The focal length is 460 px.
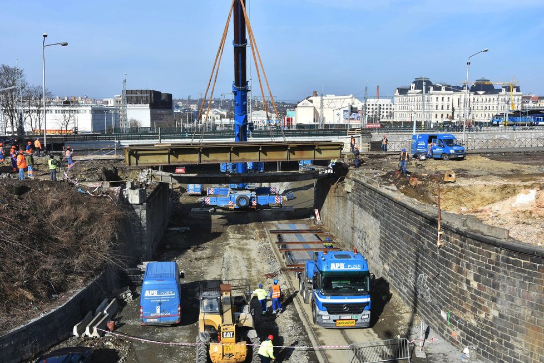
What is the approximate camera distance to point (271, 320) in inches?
686

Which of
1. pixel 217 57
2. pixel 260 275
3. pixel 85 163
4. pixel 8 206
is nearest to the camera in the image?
pixel 8 206

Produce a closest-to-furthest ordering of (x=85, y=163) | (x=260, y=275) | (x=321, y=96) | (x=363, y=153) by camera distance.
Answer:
(x=260, y=275)
(x=85, y=163)
(x=363, y=153)
(x=321, y=96)

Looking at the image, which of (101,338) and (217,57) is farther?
(217,57)

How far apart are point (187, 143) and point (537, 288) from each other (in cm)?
1984

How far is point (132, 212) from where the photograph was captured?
2338 cm

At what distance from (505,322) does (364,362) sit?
4.16m

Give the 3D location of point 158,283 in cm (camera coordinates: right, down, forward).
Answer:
(-393, 354, 1594)

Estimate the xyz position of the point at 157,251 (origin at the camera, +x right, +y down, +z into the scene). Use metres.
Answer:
(-6.54, 4.03, 26.30)

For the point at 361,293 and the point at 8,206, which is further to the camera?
the point at 8,206

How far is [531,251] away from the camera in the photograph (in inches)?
474

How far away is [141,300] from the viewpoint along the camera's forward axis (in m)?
15.7

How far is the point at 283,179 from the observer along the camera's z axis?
97.2 ft

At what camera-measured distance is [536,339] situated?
12.0 metres

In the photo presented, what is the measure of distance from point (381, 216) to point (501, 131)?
140ft

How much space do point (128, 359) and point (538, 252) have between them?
1224 cm

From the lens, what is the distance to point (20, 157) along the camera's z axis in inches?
968

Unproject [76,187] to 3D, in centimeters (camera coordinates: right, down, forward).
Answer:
(-1003, 33, 2358)

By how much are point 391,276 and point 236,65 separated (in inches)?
639

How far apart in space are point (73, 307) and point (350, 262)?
9.78 metres

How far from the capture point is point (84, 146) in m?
45.2

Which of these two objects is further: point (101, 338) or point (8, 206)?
point (8, 206)

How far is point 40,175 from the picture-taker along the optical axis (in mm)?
27578
